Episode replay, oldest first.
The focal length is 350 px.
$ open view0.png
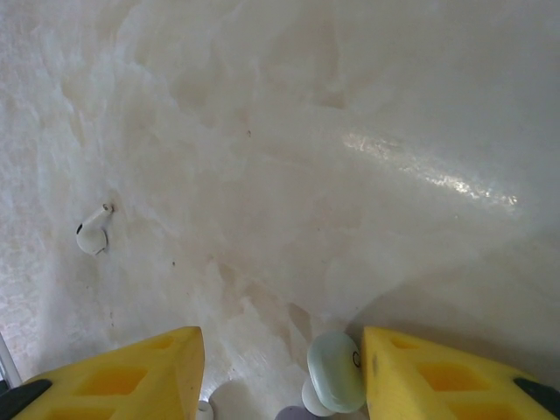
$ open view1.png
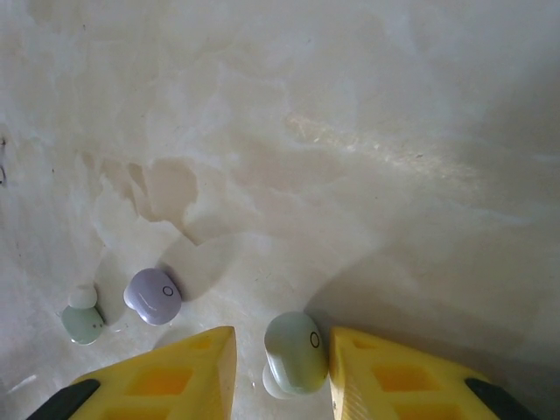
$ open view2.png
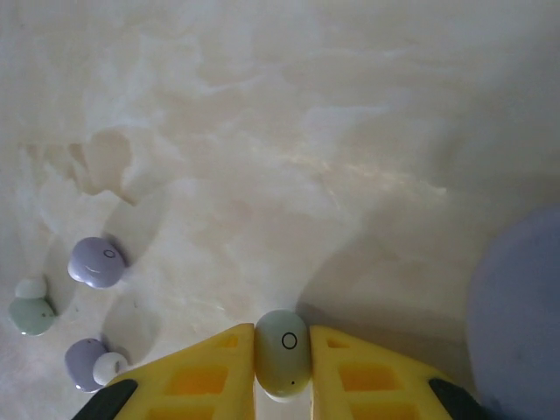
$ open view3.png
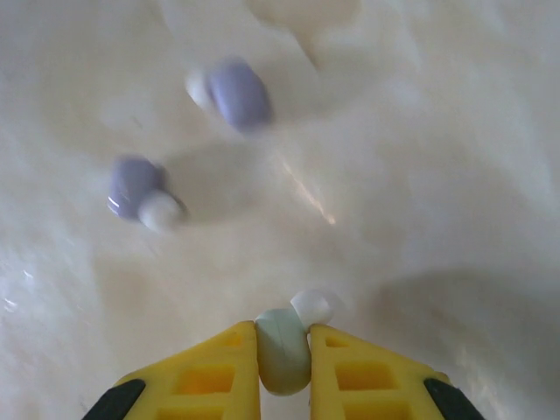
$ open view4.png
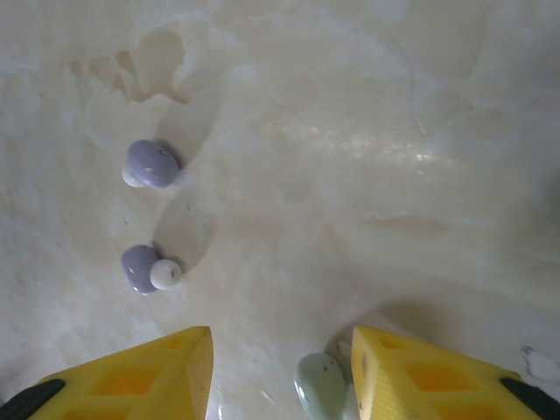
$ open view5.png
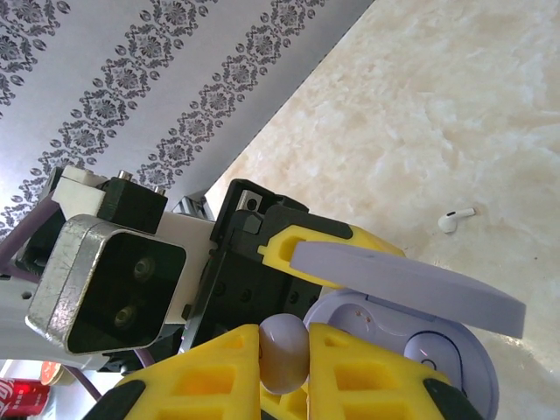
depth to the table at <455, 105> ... 37.0cm
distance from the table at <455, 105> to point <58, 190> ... 37.9cm
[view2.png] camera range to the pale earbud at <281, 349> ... 8.5cm
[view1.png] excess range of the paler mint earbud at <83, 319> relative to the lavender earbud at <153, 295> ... 3.8cm
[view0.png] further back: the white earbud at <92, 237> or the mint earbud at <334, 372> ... the white earbud
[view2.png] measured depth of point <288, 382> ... 8.4cm
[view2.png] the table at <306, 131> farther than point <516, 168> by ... 2.2cm
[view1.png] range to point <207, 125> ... 11.0cm
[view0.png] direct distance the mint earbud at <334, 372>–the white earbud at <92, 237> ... 16.3cm
